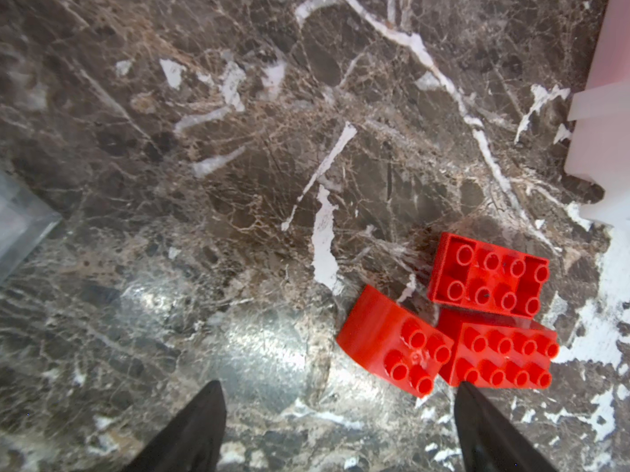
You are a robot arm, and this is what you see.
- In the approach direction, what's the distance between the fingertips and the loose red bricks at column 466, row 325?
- 2.0 in.
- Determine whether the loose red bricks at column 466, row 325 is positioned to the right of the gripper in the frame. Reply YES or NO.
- YES.
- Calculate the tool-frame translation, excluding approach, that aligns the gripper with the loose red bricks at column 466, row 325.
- 2.5 in to the right and 0.8 in down.
